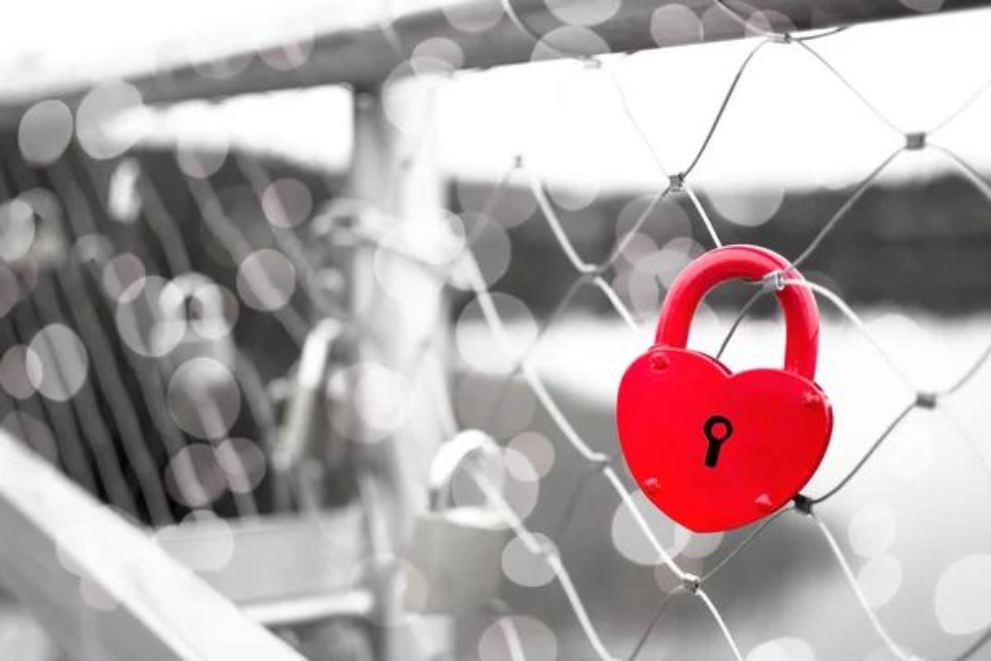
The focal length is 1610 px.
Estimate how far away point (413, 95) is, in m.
0.627
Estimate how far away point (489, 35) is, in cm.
53.1
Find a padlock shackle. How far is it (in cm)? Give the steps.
Position in the image: (750, 271)
Opposite edges: (674, 281), (818, 323)
Span in the image = √((818 − 674)² + (323 − 281)²) = 150 px
Actual span ≈ 3.9 cm
Depth = focal length × actual span ÷ span in the image = 1610 × 3.9 ÷ 150 = 41.9 cm
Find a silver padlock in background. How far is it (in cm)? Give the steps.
Position in the image: (458, 534)
Opposite edges: (448, 613), (473, 430)
Span in the image = √((473 − 448)² + (613 − 430)²) = 185 px
Actual span ≈ 6.8 cm
Depth = focal length × actual span ÷ span in the image = 1610 × 6.8 ÷ 185 = 59.2 cm
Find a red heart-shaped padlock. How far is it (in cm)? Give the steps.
Position in the image: (725, 412)
Opposite edges: (706, 531), (749, 247)
Span in the image = √((749 − 706)² + (531 − 247)²) = 287 px
Actual span ≈ 7.5 cm
Depth = focal length × actual span ÷ span in the image = 1610 × 7.5 ÷ 287 = 42.1 cm
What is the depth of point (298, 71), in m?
0.645
